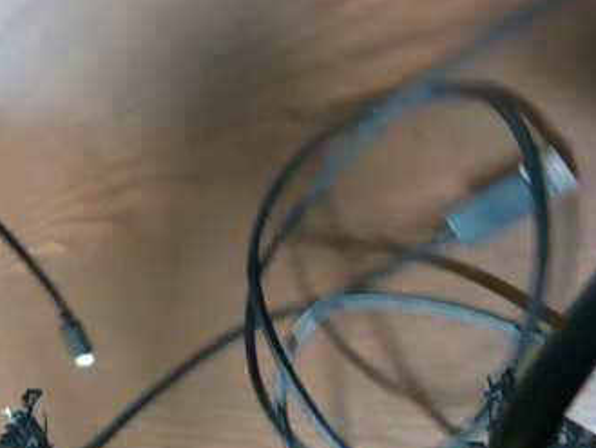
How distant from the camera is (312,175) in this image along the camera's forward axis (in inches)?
10.57

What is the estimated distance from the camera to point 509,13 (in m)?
0.208

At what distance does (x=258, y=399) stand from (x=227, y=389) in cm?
2.3

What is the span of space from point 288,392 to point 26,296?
31.6cm

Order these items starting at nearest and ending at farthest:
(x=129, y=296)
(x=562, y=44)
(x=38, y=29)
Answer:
1. (x=562, y=44)
2. (x=129, y=296)
3. (x=38, y=29)

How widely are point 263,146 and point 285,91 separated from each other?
0.092 ft

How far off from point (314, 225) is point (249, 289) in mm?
54

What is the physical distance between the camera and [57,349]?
44.7cm

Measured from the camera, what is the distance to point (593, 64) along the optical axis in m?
0.190

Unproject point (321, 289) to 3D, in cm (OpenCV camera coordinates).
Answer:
(1.0, 2.9, 26.3)

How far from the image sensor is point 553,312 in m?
0.197

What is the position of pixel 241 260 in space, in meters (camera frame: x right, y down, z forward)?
(-0.029, 0.019, 0.300)

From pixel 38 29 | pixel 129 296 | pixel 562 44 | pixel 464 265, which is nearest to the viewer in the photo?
pixel 562 44

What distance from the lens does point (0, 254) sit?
0.532 metres

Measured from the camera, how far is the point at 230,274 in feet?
1.002

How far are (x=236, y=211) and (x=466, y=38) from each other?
0.455 ft

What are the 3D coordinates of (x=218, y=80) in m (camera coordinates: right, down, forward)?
(-0.043, -0.076, 0.314)

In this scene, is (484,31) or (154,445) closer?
(484,31)

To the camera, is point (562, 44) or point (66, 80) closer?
point (562, 44)

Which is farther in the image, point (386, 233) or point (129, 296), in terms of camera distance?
point (129, 296)

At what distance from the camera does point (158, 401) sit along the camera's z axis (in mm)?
351

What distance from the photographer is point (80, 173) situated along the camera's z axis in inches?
16.61

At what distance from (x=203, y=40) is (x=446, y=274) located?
0.619 feet
